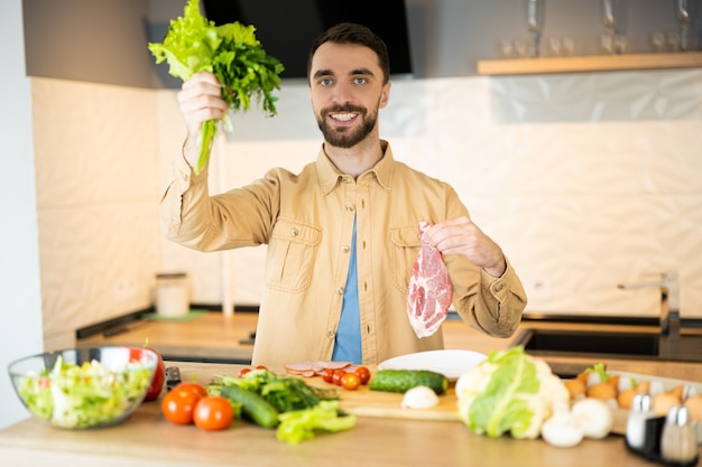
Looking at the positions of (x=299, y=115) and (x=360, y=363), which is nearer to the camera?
(x=360, y=363)

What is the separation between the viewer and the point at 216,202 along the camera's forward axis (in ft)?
8.36

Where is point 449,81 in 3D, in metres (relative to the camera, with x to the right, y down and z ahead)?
(0.43, -0.67, 3.91)

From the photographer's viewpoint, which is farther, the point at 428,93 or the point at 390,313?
the point at 428,93

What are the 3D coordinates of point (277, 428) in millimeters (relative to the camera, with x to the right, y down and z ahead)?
(-149, 397, 1797)

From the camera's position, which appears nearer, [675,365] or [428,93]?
[675,365]

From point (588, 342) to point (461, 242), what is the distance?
1.80 m

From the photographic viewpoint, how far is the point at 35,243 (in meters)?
3.46

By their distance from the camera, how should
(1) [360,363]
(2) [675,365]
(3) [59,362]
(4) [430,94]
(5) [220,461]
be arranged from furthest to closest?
(4) [430,94]
(2) [675,365]
(1) [360,363]
(3) [59,362]
(5) [220,461]

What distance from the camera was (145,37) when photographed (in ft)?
13.8

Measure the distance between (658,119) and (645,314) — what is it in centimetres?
83

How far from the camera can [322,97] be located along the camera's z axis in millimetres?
2723

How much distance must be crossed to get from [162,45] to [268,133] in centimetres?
216

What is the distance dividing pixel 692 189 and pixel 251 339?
1.95 meters

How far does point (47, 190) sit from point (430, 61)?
1.71 m

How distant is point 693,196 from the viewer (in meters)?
3.71

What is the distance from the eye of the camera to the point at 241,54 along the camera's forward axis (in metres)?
2.00

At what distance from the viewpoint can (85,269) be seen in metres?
3.76

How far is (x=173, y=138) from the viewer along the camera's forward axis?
428 centimetres

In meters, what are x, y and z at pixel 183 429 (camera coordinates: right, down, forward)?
(-0.34, 0.40, 1.80)

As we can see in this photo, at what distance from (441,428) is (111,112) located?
105 inches

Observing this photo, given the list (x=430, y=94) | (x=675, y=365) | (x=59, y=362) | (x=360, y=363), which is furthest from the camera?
(x=430, y=94)

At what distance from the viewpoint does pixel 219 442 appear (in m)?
1.71
